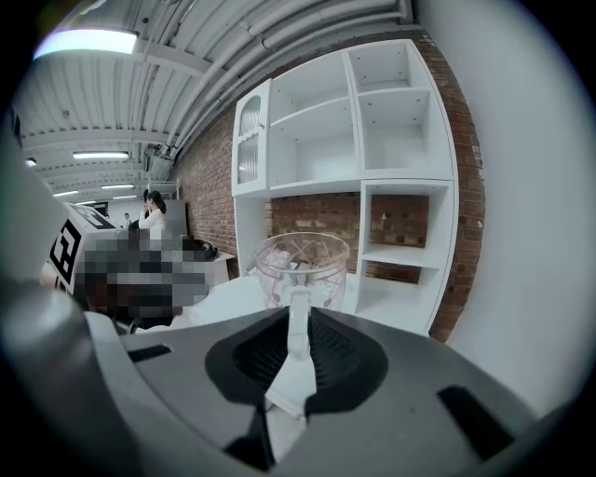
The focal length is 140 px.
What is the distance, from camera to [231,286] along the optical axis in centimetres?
75.8

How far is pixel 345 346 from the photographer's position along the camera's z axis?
0.203 ft

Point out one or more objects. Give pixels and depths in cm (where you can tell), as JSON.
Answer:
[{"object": "cup", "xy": [301, 265]}, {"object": "handle", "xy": [299, 313], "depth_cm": 10.0}]

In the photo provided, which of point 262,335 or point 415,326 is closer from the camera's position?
point 262,335

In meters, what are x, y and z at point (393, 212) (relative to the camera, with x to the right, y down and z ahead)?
(0.468, -0.128, 0.629)

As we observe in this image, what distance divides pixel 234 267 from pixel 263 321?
1539 mm

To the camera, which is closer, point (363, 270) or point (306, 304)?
point (306, 304)

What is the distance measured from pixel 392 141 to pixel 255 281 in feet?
3.464

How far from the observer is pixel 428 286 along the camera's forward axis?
15.60 inches

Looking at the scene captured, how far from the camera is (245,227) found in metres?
0.877

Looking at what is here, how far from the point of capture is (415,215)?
0.572 m

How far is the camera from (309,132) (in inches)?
25.29

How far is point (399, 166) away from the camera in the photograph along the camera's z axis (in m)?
0.517

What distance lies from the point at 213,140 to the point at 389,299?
2394mm

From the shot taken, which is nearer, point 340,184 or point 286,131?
point 340,184

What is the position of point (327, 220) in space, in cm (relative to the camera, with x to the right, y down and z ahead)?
(16.1, -10.8, 83.4)

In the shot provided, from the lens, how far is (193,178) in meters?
1.947

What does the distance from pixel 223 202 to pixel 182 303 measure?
5.220 ft
